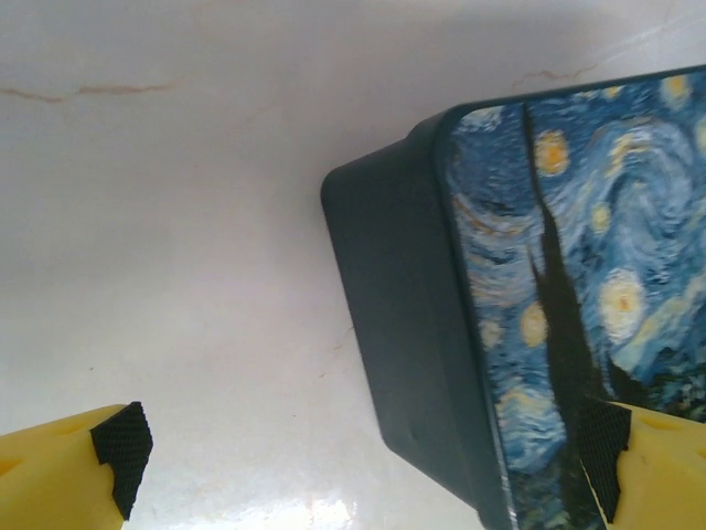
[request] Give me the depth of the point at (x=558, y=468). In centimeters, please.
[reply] The camera sees the point at (x=558, y=468) at a depth of 12.1 cm.
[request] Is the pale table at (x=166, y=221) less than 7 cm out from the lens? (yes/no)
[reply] No
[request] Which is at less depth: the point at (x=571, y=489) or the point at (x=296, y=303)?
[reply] Of the point at (x=571, y=489) and the point at (x=296, y=303), nearest the camera position is the point at (x=571, y=489).
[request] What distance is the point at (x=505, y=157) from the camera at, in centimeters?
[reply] The point at (x=505, y=157) appears at a camera distance of 11.0 cm.
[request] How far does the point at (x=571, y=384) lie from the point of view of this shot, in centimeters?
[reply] The point at (x=571, y=384) has a depth from the camera of 12.3 cm.
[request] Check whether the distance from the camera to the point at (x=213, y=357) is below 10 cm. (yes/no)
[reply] No
